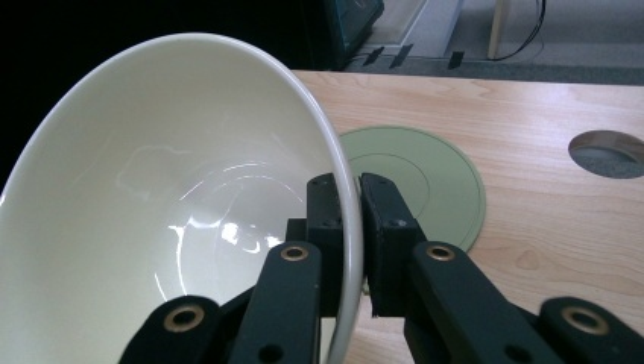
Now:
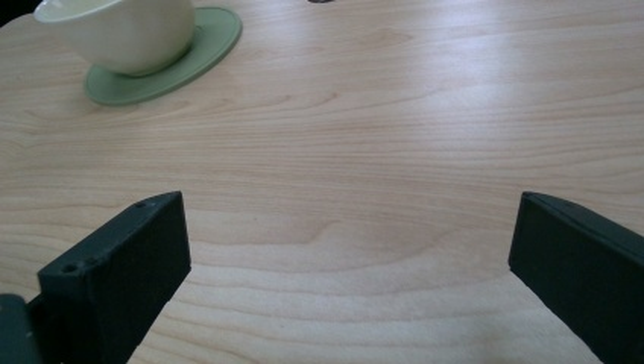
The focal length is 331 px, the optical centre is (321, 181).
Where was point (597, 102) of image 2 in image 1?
out of view
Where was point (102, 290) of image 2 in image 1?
on the gripper
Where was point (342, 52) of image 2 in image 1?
out of view
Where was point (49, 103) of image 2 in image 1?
hidden
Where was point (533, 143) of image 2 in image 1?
out of view
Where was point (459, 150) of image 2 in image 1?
out of view
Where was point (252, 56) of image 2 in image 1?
[521, 260]
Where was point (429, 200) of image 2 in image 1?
out of view
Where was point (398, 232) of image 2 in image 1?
out of view
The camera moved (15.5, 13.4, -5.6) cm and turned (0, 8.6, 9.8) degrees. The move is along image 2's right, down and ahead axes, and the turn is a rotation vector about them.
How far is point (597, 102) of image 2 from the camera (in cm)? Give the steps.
In image 1: out of view, so can't triangulate
Depth ≈ 16.5 cm
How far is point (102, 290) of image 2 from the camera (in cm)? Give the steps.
In image 1: it moves with the camera, so can't triangulate
Depth ≈ 5.9 cm
